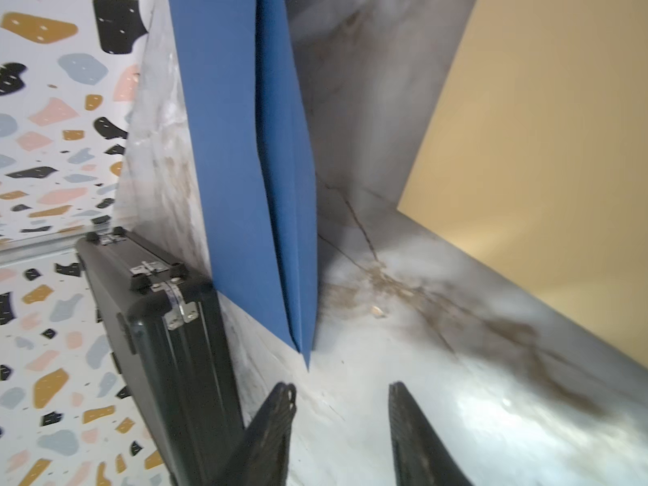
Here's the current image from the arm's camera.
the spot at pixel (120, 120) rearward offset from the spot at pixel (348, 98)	244 millimeters
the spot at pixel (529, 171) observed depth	63 millimeters
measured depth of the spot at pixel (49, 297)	582 millimeters
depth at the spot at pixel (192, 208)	231 millimeters
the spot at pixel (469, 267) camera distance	81 millimeters
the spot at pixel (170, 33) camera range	182 millimeters
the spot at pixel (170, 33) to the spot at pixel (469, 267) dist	220 millimeters
